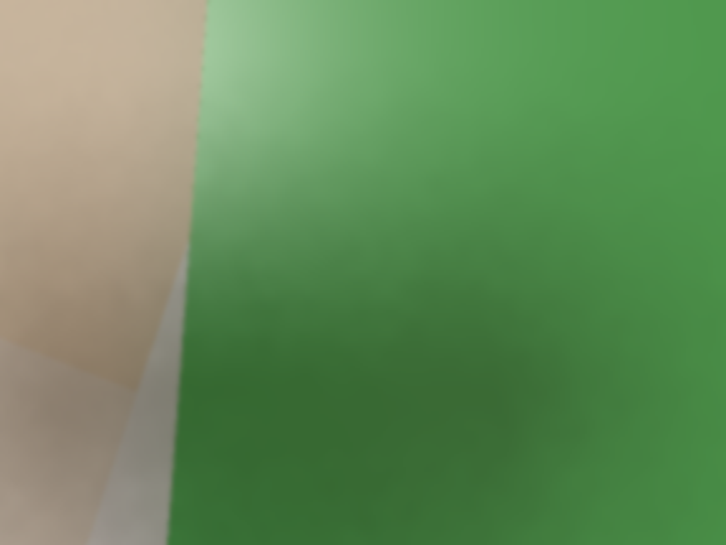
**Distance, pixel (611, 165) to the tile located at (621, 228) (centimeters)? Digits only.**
0.5

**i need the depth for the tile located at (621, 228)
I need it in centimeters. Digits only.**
11.0

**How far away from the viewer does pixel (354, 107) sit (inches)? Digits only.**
4.2

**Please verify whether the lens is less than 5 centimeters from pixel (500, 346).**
No

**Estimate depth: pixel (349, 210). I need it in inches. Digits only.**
4.2

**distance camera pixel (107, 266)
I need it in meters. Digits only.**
0.109

